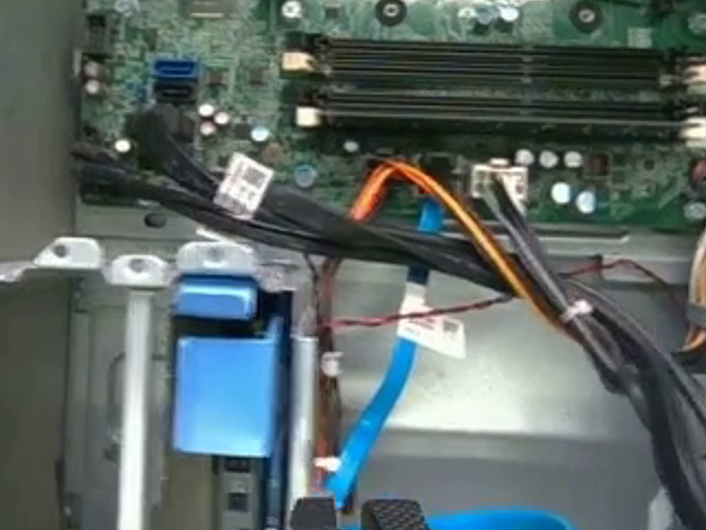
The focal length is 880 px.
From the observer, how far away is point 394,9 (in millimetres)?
333

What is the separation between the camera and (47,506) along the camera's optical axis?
12.86 inches

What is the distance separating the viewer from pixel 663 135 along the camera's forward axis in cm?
33.1

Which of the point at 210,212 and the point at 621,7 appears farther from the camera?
the point at 621,7

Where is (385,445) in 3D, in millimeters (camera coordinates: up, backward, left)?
(-72, -358, -13)

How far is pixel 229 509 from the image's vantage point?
8.04 inches

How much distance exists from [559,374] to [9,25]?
0.244 metres

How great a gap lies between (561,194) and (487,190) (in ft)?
0.120

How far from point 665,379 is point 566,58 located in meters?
0.128

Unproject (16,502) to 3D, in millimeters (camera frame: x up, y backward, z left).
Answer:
(-80, -291, 113)

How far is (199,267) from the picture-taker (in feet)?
0.640

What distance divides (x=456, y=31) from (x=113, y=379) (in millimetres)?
194

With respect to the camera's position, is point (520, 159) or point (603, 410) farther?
point (603, 410)

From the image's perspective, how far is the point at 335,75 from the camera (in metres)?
0.325

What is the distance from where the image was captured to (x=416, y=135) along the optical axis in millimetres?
329

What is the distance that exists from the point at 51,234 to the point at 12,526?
0.098 metres

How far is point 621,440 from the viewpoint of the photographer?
35.9 centimetres

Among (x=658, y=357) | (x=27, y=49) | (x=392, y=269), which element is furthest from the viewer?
(x=392, y=269)

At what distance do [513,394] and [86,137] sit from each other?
19.7 cm

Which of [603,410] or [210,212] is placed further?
[603,410]

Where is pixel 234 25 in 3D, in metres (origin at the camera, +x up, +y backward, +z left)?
(0.094, -0.333, 0.046)

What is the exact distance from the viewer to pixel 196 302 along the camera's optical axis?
19.3 centimetres

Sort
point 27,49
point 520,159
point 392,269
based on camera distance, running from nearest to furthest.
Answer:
1. point 27,49
2. point 520,159
3. point 392,269
